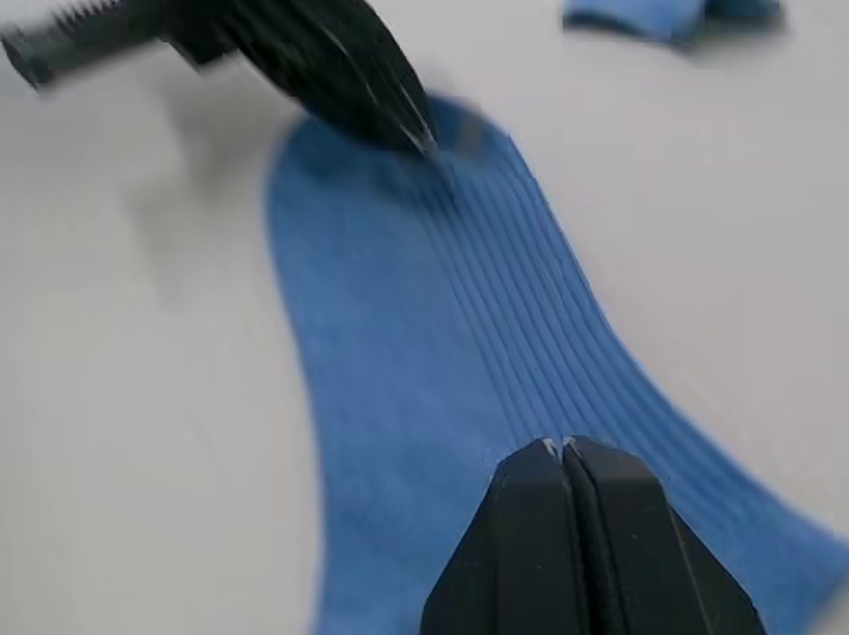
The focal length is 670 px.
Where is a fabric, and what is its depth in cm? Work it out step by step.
Position in the image: (665, 14)
Endpoints: (563, 15), (780, 15)
Size in the image = 780 - 563 = 217 px
Actual size ≈ 9.7 cm
Distance = focal length · actual size / size in the image = 670 · 9.7 / 217 = 29.9 cm
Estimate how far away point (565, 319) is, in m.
0.166
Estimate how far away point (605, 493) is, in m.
0.073
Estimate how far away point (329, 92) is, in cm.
18.1
